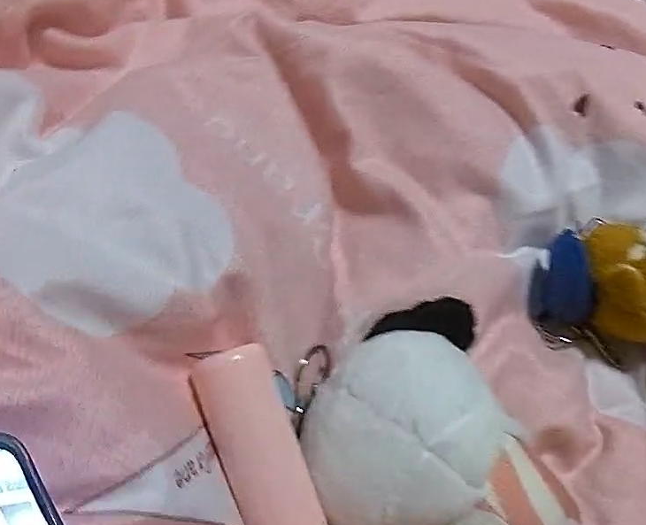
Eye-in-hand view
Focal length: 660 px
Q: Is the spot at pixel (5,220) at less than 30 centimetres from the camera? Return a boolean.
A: True
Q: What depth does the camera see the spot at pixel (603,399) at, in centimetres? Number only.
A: 30.8
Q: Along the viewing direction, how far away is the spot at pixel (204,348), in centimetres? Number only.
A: 22.1
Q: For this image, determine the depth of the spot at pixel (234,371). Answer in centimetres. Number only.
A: 21.7
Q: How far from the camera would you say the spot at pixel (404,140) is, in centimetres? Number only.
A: 32.8
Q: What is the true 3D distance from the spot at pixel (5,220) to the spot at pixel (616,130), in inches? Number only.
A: 12.9
